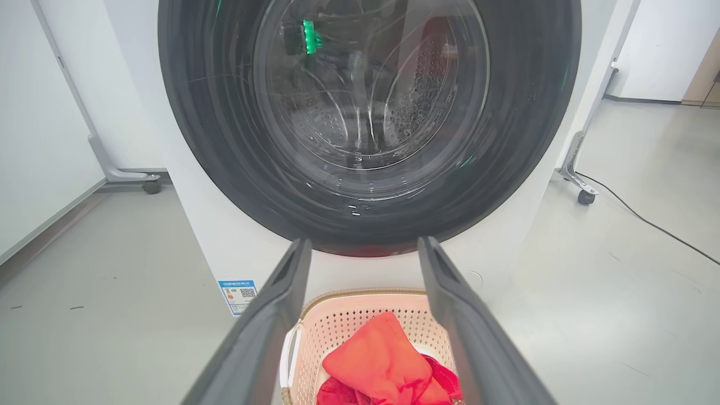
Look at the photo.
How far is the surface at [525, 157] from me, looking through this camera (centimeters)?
about 35.9 cm
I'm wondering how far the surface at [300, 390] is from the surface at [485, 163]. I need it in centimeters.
about 41.8 cm
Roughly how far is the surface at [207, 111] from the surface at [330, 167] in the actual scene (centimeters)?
about 16.8 cm
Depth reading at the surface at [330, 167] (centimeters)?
about 39.7 cm
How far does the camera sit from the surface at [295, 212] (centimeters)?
about 40.1 cm
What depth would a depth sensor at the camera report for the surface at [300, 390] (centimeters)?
about 39.6 cm
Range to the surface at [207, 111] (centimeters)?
about 32.3 cm
